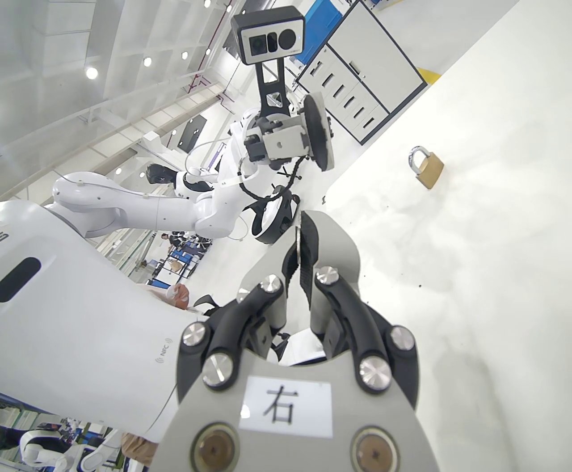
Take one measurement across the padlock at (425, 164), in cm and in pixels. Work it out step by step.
Physical span ≈ 4.0 cm
Endpoints: (416, 174), (435, 154)
Apparent span = √((435 − 416)² + (174 − 154)²) = 28 px
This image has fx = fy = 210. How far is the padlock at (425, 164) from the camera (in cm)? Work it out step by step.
Distance from the camera = focal length × physical span / apparent span = 210 × 4.0 / 28 = 30.0 cm
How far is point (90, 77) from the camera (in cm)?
310.5
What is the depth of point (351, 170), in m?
0.575
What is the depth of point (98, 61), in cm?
305.9
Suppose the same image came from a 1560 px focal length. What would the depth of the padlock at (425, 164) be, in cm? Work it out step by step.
Distance from the camera = focal length × physical span / apparent span = 1560 × 4.0 / 28 = 222.9 cm
